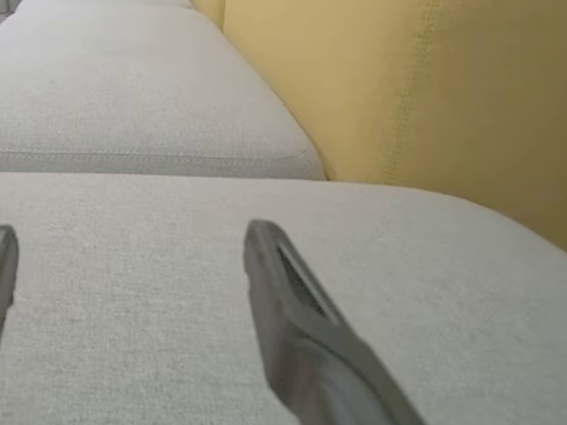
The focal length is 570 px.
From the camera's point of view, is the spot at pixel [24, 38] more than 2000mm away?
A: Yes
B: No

B

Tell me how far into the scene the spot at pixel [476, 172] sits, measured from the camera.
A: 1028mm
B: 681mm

B

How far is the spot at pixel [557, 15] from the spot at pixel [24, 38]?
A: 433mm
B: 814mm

B

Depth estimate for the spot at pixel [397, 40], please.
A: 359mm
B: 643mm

B

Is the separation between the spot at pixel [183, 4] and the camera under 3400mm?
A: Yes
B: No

A

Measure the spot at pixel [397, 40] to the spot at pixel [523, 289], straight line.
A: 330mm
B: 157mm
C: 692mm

A

